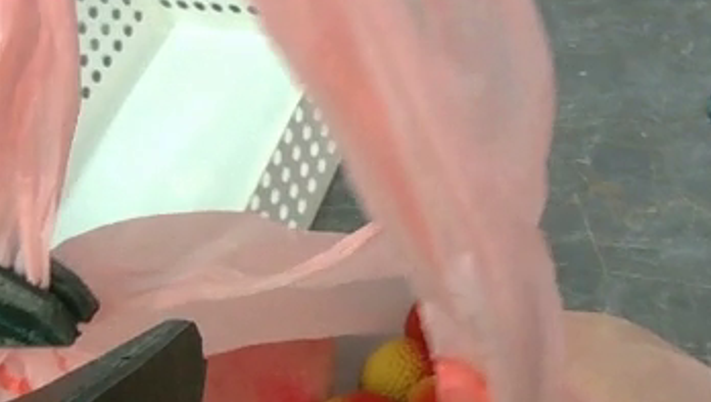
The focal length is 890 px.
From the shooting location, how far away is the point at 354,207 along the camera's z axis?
534mm

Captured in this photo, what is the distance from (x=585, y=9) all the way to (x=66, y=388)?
52.2 centimetres

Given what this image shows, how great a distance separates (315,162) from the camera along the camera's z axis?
0.51 m

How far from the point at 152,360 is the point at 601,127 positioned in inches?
17.04

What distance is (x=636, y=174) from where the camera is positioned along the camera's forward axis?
49.2 cm

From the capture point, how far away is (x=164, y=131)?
2.008 feet

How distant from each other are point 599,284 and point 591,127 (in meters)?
0.11

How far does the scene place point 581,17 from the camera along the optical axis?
0.57m

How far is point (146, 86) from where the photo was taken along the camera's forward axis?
2.112 feet

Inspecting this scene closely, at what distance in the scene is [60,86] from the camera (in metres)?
0.17

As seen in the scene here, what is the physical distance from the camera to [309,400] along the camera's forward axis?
376 mm

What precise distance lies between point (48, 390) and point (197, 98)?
51.9 centimetres

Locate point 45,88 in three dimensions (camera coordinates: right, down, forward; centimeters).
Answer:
(-5.5, -2.0, 16.7)

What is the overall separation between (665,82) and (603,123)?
48mm

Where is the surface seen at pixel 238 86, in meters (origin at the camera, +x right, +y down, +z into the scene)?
(-0.077, -0.077, 0.619)

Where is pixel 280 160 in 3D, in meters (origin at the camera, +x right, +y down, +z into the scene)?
(-0.037, -0.021, 0.469)

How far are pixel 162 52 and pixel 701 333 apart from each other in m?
0.43

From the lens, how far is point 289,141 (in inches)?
18.70
